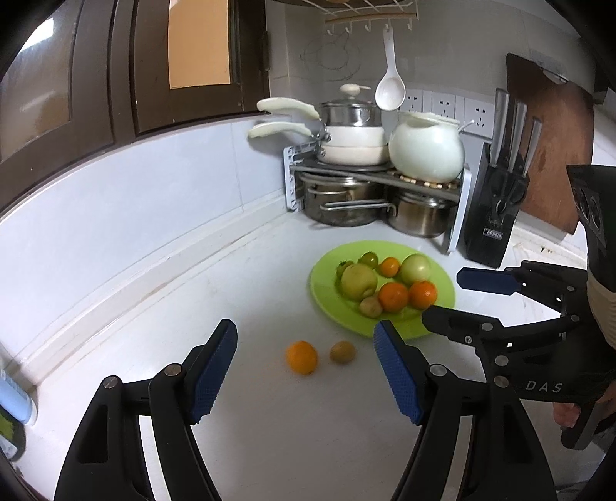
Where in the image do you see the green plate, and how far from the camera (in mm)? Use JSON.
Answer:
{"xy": [328, 297], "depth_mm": 315}

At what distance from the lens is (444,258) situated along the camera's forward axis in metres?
0.406

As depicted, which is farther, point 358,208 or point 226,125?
point 358,208

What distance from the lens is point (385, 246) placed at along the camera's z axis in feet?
1.356

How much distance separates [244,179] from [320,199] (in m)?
0.168

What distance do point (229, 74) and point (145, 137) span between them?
0.256 meters

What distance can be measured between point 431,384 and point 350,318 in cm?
21.6

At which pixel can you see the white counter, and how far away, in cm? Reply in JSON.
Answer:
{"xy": [154, 307], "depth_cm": 32.5}

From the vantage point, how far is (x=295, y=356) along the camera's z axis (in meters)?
0.229

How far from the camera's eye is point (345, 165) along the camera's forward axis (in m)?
0.460

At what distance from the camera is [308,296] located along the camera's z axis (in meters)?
0.342

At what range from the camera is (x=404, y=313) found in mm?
296

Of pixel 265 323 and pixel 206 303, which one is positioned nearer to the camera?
pixel 265 323

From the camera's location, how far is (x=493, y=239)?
346 millimetres

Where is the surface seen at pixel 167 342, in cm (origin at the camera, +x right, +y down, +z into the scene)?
(-18.7, 11.0, 27.0)

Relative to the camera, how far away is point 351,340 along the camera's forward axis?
27.2 centimetres

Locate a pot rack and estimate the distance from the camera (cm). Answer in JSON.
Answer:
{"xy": [369, 174], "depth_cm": 42.5}

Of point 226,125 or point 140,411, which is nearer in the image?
point 140,411

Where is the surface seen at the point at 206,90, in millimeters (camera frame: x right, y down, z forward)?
(-207, -360, 370)

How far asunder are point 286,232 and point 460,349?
1.315 ft

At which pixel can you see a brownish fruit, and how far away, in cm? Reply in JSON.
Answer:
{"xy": [342, 352], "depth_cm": 23.8}
